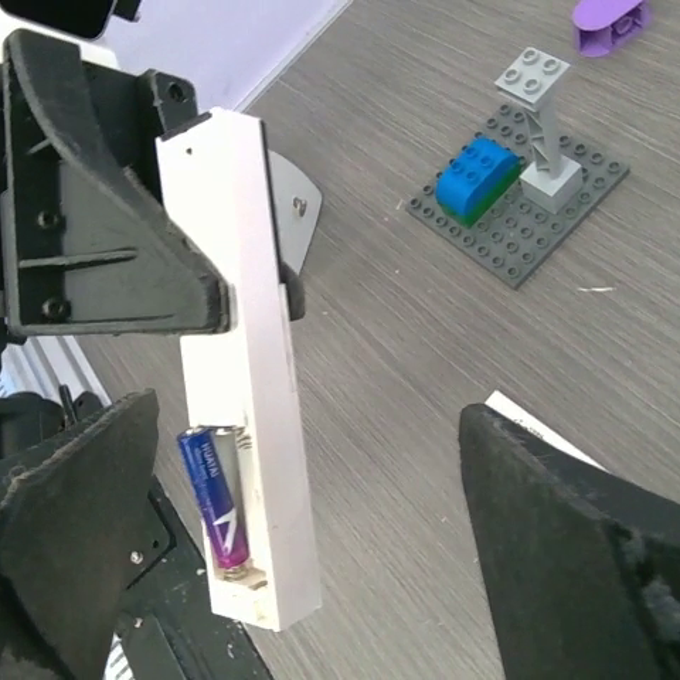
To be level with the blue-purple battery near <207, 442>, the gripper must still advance 1 cm.
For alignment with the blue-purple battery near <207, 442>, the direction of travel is left.
